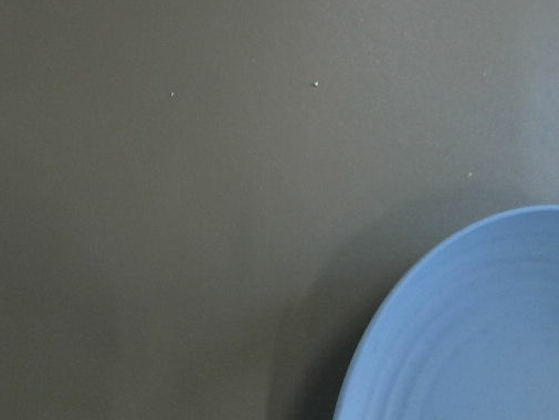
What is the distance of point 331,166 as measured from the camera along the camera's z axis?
0.761 ft

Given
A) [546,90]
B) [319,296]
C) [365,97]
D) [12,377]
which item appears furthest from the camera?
[546,90]

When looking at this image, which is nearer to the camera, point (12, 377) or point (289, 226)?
point (12, 377)

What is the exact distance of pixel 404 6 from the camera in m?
0.261

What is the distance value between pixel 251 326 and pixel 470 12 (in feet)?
0.659

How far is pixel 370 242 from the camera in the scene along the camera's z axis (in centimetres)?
22.8

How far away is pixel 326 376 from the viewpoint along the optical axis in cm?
21.1

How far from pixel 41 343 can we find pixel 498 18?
270 mm

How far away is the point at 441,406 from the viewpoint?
8.41 inches

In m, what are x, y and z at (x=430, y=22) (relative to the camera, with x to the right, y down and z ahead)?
(0.079, -0.098, 0.263)

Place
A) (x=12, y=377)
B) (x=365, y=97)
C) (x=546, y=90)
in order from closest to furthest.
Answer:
(x=12, y=377) < (x=365, y=97) < (x=546, y=90)

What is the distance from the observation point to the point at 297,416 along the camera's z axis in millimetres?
204

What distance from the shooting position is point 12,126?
0.674 feet

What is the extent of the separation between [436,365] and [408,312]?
0.096 feet

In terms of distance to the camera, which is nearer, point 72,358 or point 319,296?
point 72,358

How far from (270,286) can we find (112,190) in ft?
0.244

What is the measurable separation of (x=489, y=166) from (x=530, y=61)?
0.232ft

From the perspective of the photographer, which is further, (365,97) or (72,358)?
(365,97)

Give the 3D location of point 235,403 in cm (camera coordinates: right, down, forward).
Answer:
(-1.7, 7.4, 20.0)

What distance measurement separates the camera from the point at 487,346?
0.224m

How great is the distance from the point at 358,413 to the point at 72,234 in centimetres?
12.8

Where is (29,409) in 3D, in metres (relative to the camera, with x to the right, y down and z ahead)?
(-0.087, 0.070, 0.185)

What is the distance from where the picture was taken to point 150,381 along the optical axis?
0.642 ft
